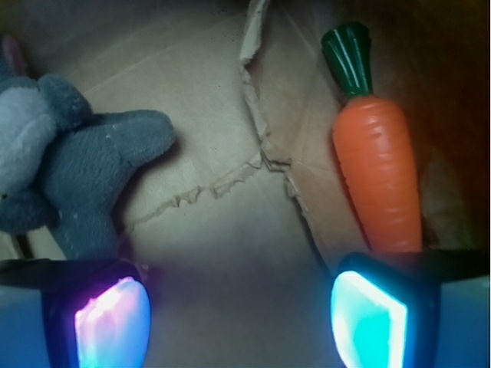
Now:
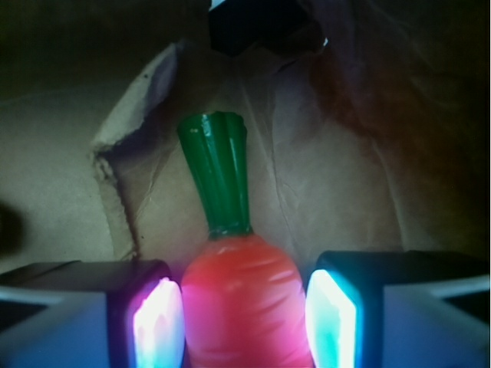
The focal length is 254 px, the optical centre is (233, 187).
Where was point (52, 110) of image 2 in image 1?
[174, 60]
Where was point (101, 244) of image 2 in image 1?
[238, 134]
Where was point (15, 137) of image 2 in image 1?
[158, 84]
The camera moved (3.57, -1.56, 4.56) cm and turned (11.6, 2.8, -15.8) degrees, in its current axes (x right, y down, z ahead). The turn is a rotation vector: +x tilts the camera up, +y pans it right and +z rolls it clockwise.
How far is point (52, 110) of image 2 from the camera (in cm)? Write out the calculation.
In image 1: (174, 60)
Lens distortion: too large to triangulate
Estimated depth ~ 7.2 cm
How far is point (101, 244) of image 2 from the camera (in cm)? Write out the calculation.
In image 1: (238, 134)
Lens distortion: small
Corrected for the turn = (238, 134) rotated by (-11.6, -2.8, 15.8) degrees = (233, 187)
Disparity in x = 233 - 101 = 132 px
Pixels from centre = 233 - 233 = 0 px
Depth = (focal length * move right - pixels from centre * move ahead) / disparity = (254 * 3.57 - 0 * 4.56) / 132 = (906.78 - 0) / 132 = 906.78 / 132 = 6.9 cm
